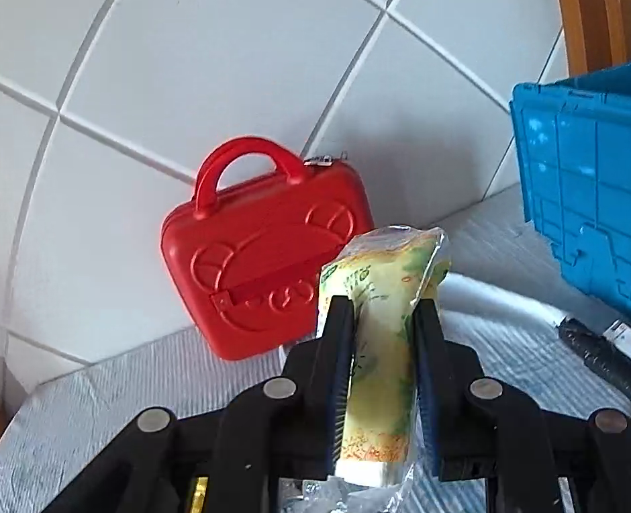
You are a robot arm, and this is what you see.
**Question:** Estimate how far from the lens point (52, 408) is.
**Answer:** 24.2 in

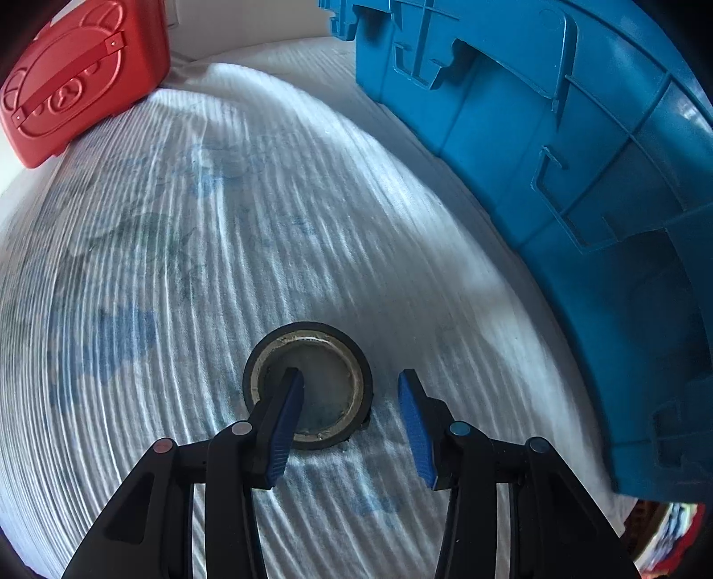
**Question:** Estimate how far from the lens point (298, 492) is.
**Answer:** 4.2 in

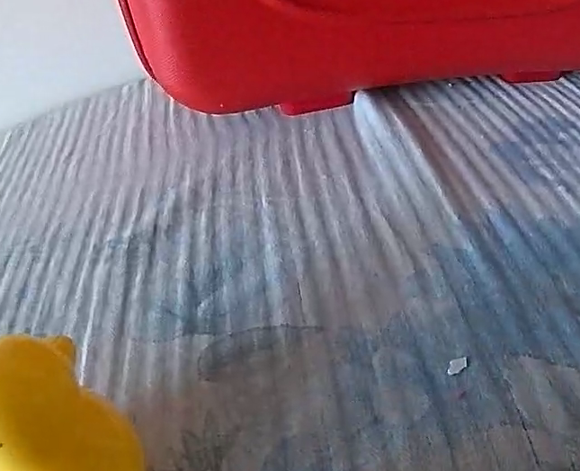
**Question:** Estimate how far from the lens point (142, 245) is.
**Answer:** 8.6 in

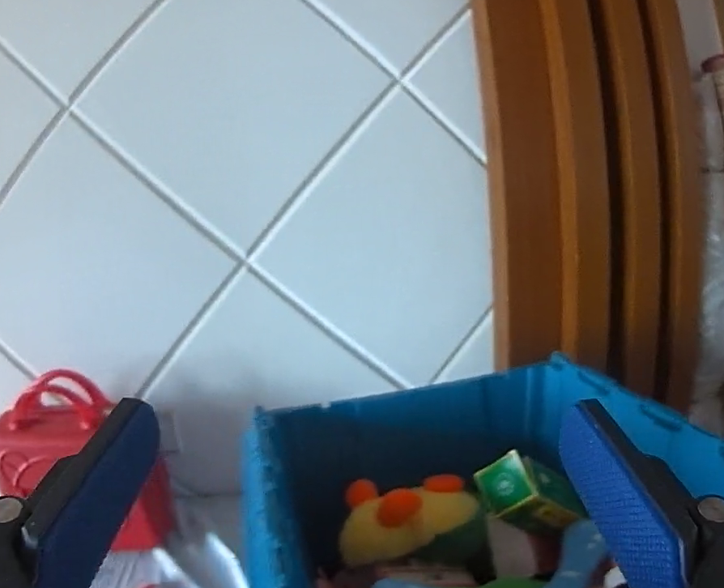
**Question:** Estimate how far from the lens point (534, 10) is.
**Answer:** 29.8 in

